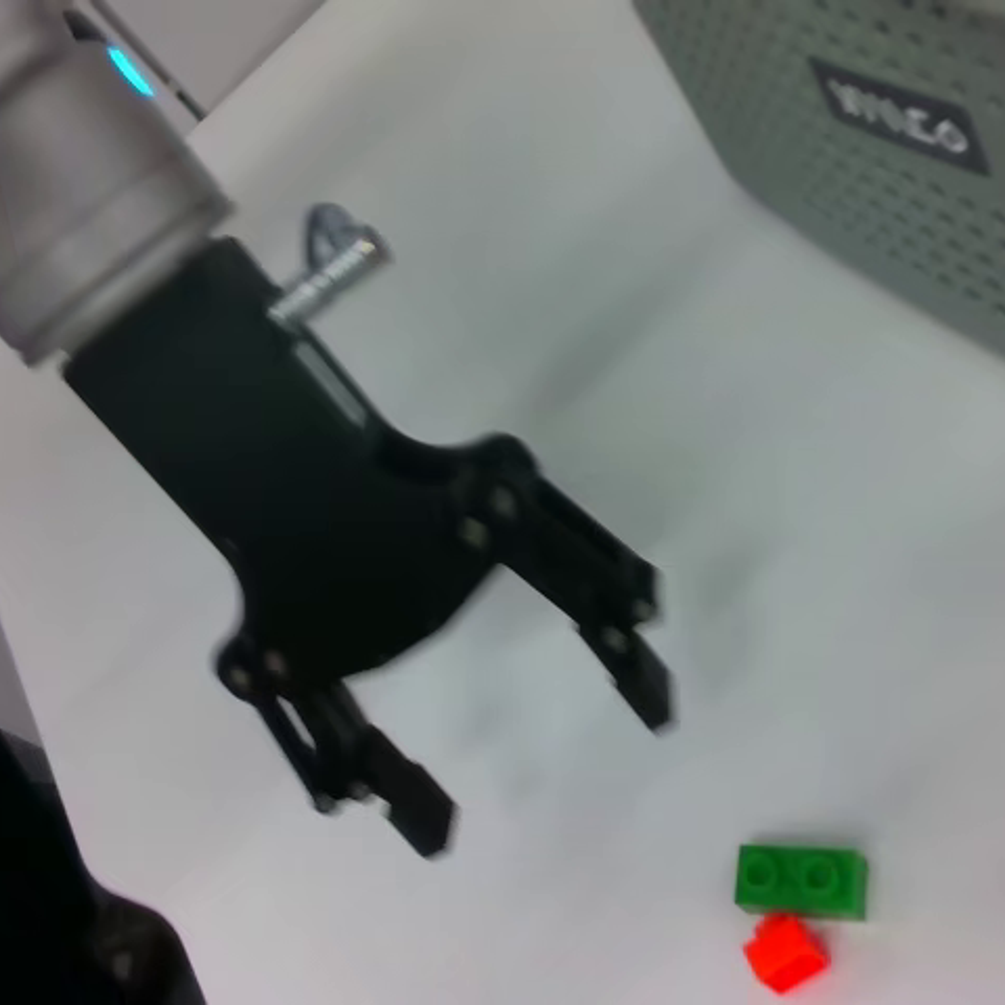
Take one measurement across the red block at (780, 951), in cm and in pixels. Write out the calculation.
Physical size ≈ 1.7 cm
Edges: (754, 968), (811, 933)
Apparent size = √((811 − 754)² + (968 − 933)²) = 67 px
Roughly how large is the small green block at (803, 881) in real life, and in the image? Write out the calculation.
Physical size ≈ 3.2 cm
Edges: (738, 877), (866, 885)
Apparent size = √((866 − 738)² + (885 − 877)²) = 128 px
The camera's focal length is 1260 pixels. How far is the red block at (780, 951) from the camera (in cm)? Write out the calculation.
Distance = focal length × physical size ÷ apparent size = 1260 × 1.7 ÷ 67 = 32.0 cm
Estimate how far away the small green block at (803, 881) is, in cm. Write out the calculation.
Distance = focal length × physical size ÷ apparent size = 1260 × 3.2 ÷ 128 = 31.5 cm
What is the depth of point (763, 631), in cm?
37.8
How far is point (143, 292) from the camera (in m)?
0.256
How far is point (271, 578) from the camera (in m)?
0.285
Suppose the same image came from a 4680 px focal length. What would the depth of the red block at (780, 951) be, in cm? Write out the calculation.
Distance = focal length × physical size ÷ apparent size = 4680 × 1.7 ÷ 67 = 118.7 cm
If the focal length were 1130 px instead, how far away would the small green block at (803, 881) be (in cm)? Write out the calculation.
Distance = focal length × physical size ÷ apparent size = 1130 × 3.2 ÷ 128 = 28.2 cm
